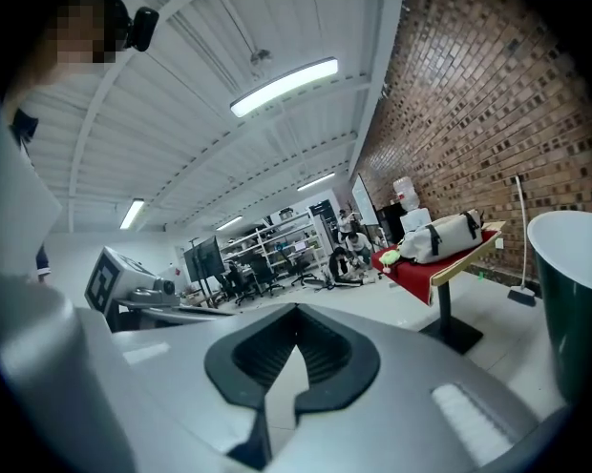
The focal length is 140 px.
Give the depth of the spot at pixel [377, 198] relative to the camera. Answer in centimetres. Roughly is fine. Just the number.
309

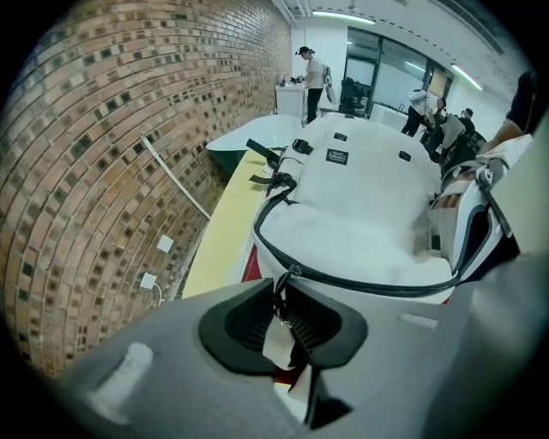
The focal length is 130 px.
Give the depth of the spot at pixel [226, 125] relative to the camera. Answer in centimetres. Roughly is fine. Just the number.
95

